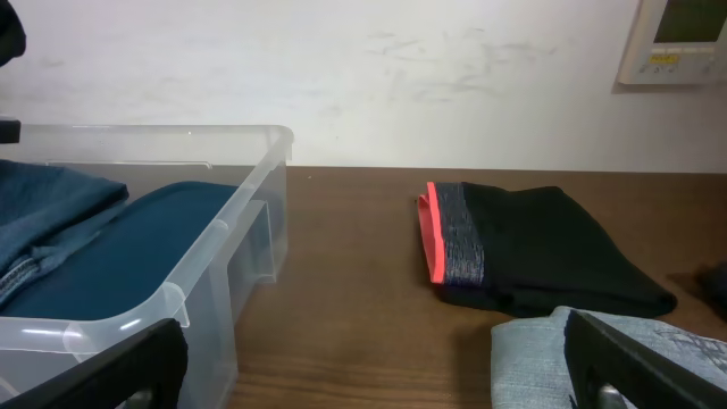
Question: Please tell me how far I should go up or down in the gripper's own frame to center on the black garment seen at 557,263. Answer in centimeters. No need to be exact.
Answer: down by 12 cm

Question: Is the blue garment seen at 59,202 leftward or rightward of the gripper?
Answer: left

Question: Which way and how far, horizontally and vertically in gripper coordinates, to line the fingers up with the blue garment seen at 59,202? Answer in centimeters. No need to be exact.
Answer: left by 27 cm; down by 7 cm

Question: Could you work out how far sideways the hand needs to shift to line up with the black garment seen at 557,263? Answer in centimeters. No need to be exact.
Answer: right by 18 cm

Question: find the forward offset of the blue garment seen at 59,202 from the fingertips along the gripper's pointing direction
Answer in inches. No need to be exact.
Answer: approximately 9 in

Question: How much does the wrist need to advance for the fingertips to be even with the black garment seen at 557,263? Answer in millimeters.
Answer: approximately 220 mm

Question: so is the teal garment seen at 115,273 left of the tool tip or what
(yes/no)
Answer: yes

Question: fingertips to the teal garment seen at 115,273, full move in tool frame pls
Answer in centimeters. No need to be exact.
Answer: left by 19 cm; down by 9 cm; forward by 16 cm

